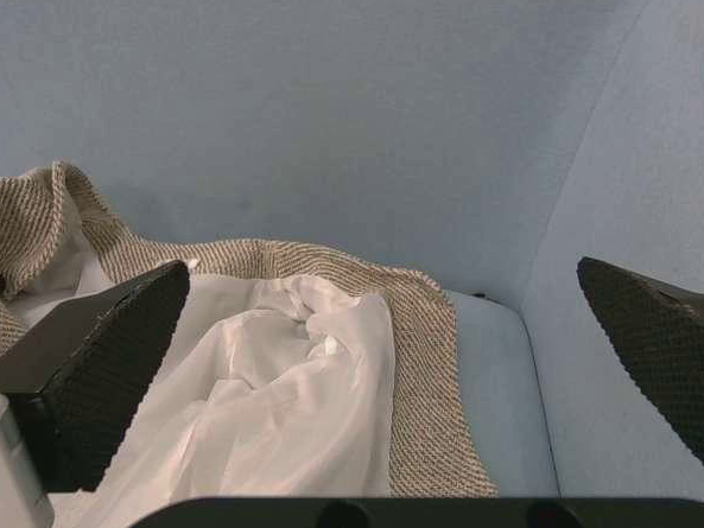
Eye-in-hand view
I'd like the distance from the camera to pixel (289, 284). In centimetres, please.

Along the camera's viewing axis, pixel (289, 284) is 38.5 centimetres out.

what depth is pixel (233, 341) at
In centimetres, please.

Along the camera's viewing axis, pixel (233, 341) is 32.2 centimetres out.

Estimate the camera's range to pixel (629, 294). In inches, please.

Pixel (629, 294) is at a depth of 3.8 inches.

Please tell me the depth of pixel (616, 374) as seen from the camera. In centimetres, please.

Relative to the camera, pixel (616, 374) sits at a depth of 30.7 centimetres.

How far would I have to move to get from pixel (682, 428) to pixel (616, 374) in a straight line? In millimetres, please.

The distance separating pixel (682, 428) and pixel (616, 374) is roughly 256 millimetres.

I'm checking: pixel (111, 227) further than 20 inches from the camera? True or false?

False.

